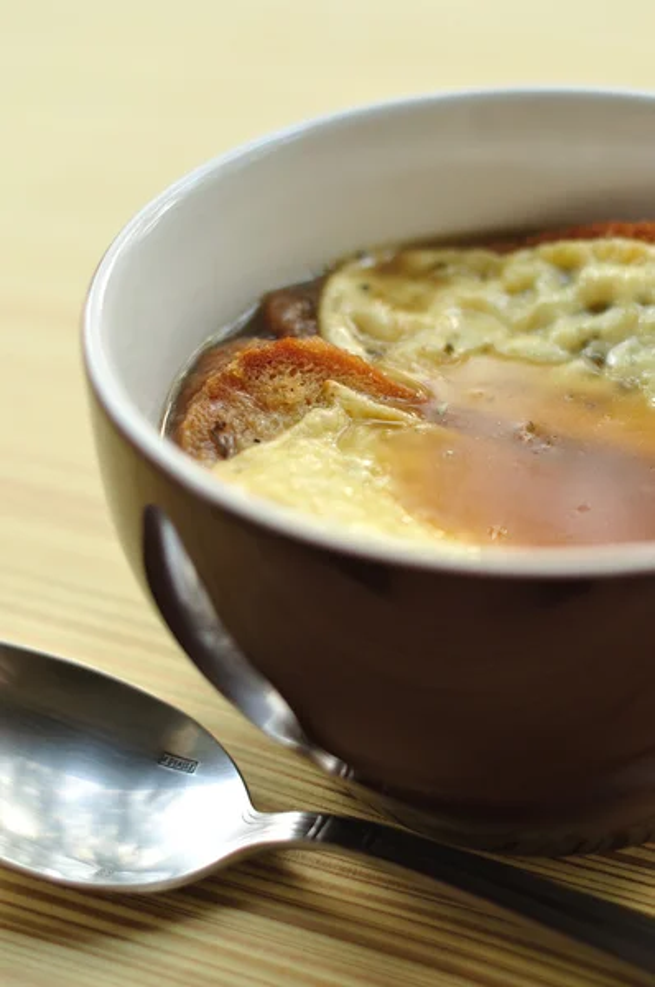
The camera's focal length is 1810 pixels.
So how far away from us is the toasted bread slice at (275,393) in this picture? 24.7 centimetres
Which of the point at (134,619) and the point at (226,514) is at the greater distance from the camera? The point at (134,619)
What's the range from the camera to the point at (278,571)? 19.1 centimetres
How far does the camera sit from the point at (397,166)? 28.1 centimetres
